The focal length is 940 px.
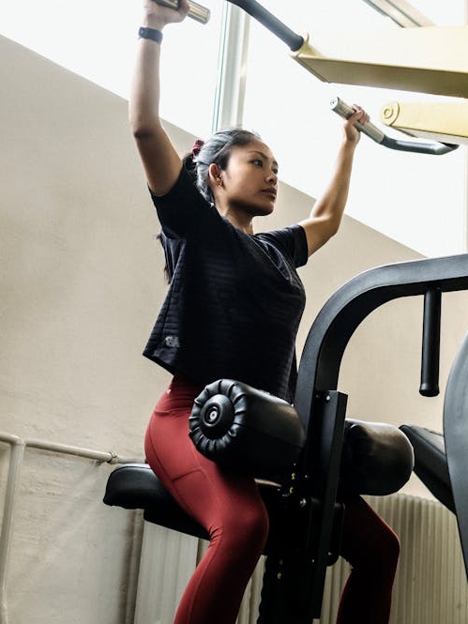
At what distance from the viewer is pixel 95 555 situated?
7.44 ft

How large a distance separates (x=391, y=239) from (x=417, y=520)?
1001 millimetres

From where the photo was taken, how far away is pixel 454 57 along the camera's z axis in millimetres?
1133

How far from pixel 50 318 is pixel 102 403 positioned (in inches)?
10.1

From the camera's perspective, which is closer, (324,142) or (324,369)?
(324,369)

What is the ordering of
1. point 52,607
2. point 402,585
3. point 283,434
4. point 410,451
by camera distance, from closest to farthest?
point 283,434, point 410,451, point 52,607, point 402,585

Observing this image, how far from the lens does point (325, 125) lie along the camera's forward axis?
332 centimetres

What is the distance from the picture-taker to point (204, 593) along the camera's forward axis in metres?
1.37

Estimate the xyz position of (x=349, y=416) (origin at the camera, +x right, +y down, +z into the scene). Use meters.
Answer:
(0.38, 0.34, 3.07)

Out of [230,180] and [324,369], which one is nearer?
[324,369]

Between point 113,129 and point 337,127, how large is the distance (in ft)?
3.76

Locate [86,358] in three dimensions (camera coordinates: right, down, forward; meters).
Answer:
(-0.36, 0.12, 2.33)

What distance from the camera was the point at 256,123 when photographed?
9.98 ft

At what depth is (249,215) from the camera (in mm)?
1900

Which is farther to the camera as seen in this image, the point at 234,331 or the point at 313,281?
the point at 313,281

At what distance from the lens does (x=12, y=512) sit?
2070 millimetres

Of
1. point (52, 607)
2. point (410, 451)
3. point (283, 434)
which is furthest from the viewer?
point (52, 607)

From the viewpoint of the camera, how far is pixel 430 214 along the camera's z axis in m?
3.75

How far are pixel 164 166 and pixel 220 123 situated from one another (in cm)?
138

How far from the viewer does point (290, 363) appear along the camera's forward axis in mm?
1733

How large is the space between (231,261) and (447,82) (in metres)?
0.62

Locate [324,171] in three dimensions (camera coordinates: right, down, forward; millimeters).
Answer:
(315, -487, 3260)

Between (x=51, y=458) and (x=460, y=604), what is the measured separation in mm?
1548
